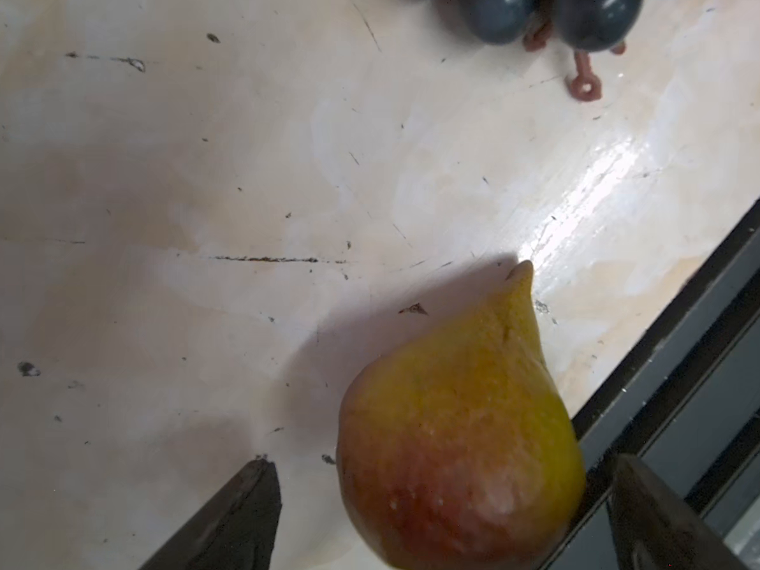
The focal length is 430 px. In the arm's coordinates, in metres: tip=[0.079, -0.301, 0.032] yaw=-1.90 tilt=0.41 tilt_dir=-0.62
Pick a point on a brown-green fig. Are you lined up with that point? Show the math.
Brown-green fig: pixel (456, 455)
Going straight down, the gripper lands at: (438, 487)
Gap right in the picture ≈ 0.001 m
Gap up in the picture ≈ 0.018 m
Picture right, in the arm's axes = (cos(yaw), sin(yaw)) = (cos(-1.90), sin(-1.90)) = (-0.323, -0.946)
Picture up, in the arm's axes = (-sin(yaw), cos(yaw)) = (0.946, -0.323)
Move = gap right * picture right + gap up * picture up = 0.001 * (-0.323, -0.946) + 0.018 * (0.946, -0.323) = (0.017, -0.007) m
New position = tip + move = (0.079, -0.301) + (0.017, -0.007) = (0.096, -0.308) m
Distance to move = sqrt(0.017^2 + (-0.007)^2) = 0.018 m
Lined up (within 0.02 m)? 0.018 < 0.02, so yes
